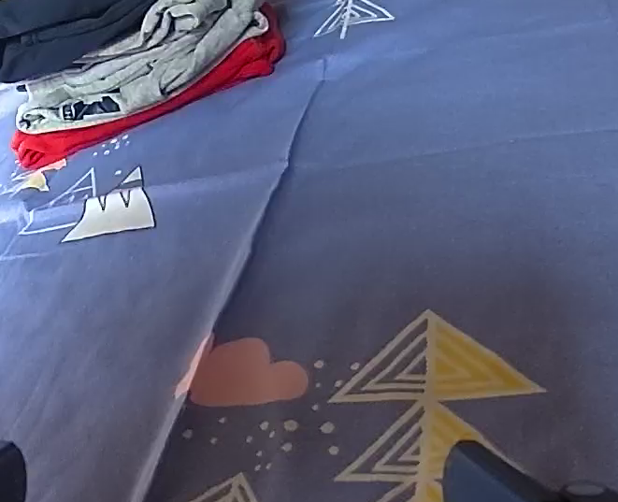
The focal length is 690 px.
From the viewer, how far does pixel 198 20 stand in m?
0.571

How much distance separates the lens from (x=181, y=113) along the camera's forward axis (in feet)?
2.041

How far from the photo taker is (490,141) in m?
0.439

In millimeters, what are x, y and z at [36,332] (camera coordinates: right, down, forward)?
(-173, 51, 423)

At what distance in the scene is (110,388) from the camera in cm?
35.7

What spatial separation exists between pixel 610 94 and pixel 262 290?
0.888ft

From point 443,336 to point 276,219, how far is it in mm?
157

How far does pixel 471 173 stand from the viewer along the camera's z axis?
1.367 feet

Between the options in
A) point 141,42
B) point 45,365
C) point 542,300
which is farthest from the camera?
point 141,42

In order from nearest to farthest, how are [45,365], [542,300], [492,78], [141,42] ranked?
[542,300], [45,365], [492,78], [141,42]

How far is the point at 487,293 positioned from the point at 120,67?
0.428m

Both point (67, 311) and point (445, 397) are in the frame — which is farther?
point (67, 311)

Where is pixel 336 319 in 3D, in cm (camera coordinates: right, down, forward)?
(1.4, 3.4, 35.2)

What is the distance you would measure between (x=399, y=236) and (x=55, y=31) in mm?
381

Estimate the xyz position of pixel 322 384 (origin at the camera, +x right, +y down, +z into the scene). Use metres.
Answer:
(0.006, 0.061, 0.319)

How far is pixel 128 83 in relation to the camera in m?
0.621

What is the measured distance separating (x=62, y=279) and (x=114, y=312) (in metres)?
0.081

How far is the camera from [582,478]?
0.789 ft

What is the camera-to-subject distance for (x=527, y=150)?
0.418 metres

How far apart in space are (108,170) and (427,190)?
0.976 ft

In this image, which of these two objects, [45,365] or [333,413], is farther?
[45,365]

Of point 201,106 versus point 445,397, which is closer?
point 445,397

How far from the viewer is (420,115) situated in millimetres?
490
